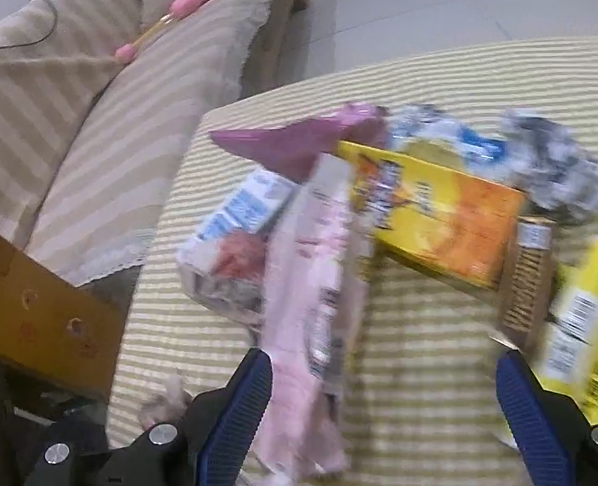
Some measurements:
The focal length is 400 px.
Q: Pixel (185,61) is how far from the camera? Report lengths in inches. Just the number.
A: 33.8
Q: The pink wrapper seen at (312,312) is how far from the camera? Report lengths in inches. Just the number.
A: 7.6
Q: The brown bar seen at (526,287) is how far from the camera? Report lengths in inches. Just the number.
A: 6.5
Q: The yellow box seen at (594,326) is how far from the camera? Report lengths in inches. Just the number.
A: 5.7
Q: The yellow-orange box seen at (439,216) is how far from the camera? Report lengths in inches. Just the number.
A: 8.3
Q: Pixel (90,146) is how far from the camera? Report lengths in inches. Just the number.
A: 34.7
